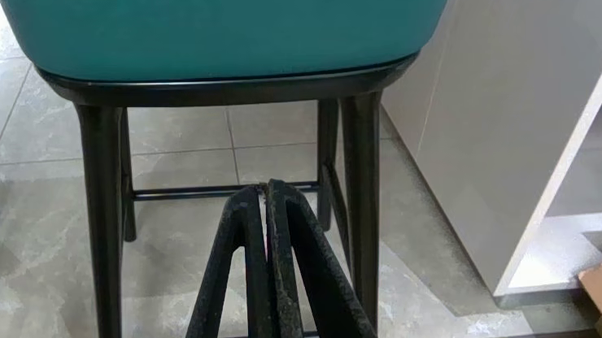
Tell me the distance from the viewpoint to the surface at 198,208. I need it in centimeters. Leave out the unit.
109.3

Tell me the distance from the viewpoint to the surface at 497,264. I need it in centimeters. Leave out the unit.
81.9

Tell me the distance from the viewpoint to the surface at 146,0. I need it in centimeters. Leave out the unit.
36.7

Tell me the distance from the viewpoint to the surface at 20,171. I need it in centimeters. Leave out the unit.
114.7

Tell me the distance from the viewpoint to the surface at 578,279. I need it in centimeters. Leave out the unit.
83.7

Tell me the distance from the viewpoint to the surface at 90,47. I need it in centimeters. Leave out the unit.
39.0

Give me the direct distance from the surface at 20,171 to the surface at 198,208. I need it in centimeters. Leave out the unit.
44.4

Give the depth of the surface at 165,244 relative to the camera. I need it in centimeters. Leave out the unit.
100.1

